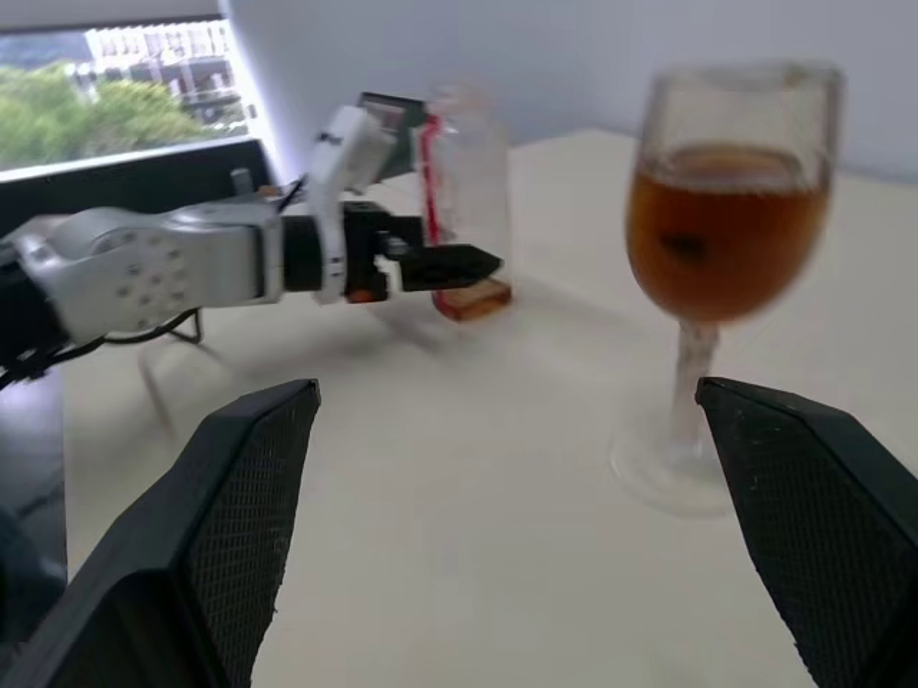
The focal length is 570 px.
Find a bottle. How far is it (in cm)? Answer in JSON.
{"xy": [461, 144], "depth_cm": 34.4}
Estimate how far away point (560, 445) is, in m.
0.296
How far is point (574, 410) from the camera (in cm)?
31.9
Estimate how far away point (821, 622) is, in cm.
7.4
